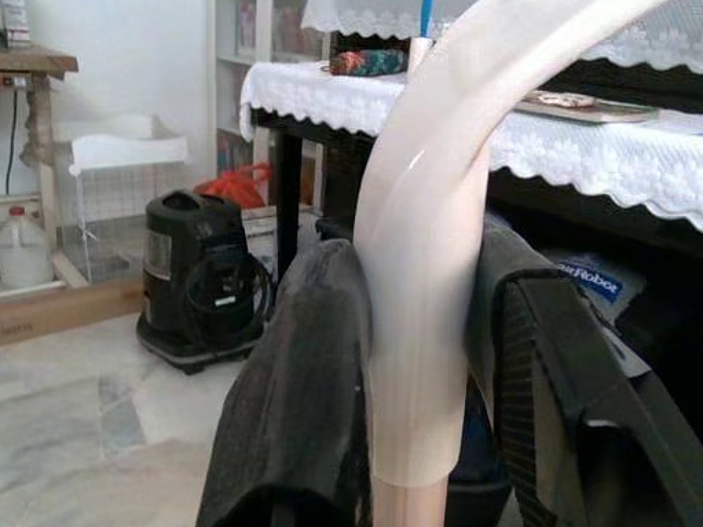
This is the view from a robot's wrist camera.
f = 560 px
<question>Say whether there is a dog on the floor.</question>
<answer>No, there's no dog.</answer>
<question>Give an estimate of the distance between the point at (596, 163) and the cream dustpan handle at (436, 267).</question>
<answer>It's about 877 mm.</answer>
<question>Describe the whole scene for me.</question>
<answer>A dark gripper holds a pale, curved, handle-like object in the middle of an indoor room. On the right is dark furniture covered with white lace-edged cloths, and a black machine with a cord stands on the pale tiled floor to the left. Shelves, a wooden table and a white wire-sided stand are in the background.</answer>
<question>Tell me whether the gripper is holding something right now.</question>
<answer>Yes, the gripper is holding a pale, curved, handle-like object.</answer>
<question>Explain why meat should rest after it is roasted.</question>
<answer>Resting lets the juices settle back through the meat, so less runs out when it is sliced.</answer>
